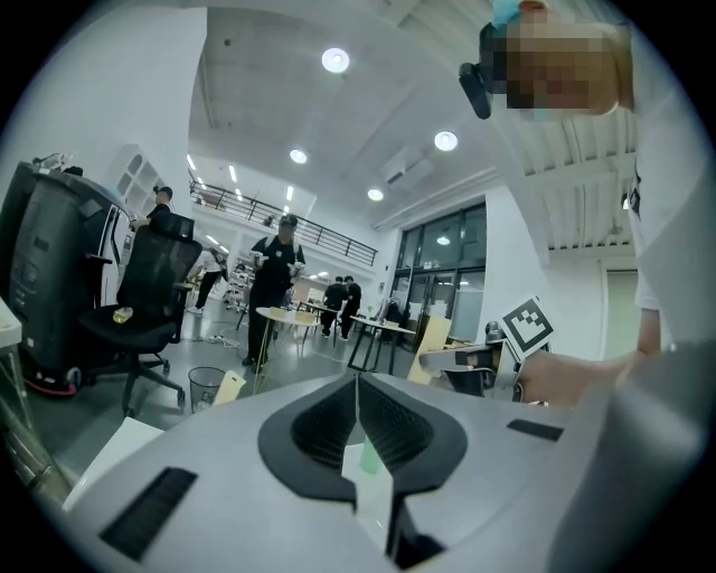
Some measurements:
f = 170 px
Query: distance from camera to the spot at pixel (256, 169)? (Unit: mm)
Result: 5285 millimeters
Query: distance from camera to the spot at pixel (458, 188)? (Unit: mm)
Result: 4047 millimeters
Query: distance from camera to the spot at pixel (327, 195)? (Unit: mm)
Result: 6688 millimeters
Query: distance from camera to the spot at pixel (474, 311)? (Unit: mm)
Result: 3542 millimeters
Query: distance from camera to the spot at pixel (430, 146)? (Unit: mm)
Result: 3668 millimeters
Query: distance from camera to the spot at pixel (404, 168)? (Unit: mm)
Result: 4110 millimeters
